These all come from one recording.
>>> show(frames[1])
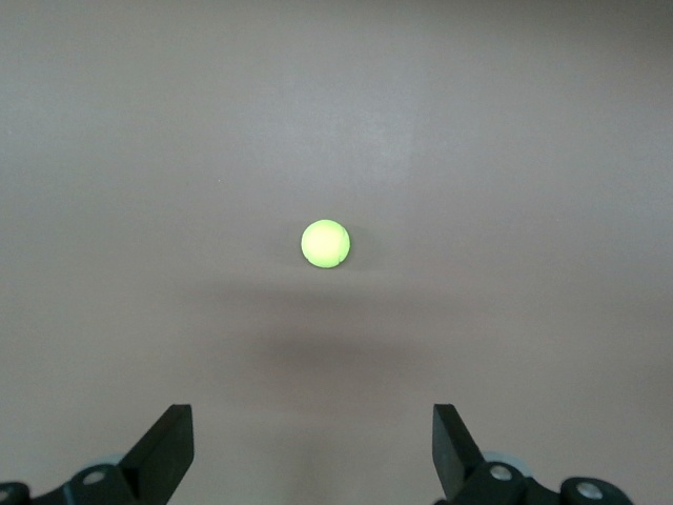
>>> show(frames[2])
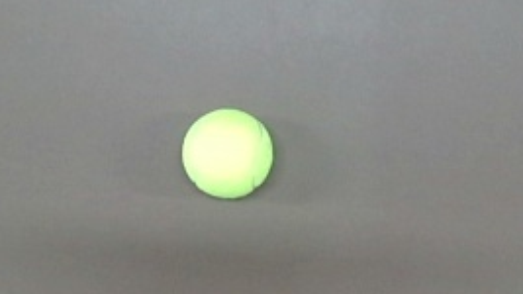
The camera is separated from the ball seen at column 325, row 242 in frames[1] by fifty-four centimetres.
